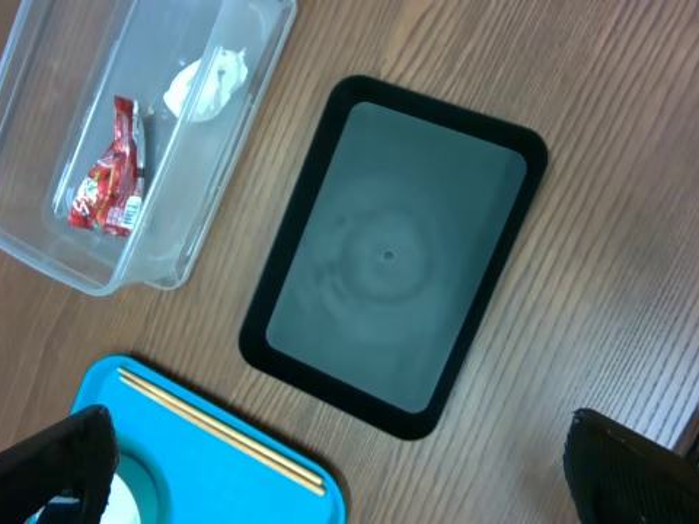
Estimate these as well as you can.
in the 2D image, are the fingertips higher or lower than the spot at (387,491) higher
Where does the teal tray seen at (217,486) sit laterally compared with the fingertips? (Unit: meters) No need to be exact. left: 0.12 meters
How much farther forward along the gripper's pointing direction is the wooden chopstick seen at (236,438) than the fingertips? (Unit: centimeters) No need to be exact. 27 centimeters
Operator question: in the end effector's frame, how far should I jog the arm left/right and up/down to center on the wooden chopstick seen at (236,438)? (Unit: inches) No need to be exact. left: 4 inches, then down: 11 inches
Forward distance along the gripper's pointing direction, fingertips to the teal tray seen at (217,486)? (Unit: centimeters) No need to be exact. 26 centimeters
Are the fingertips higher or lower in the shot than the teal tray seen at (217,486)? higher
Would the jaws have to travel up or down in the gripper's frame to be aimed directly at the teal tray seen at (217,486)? down
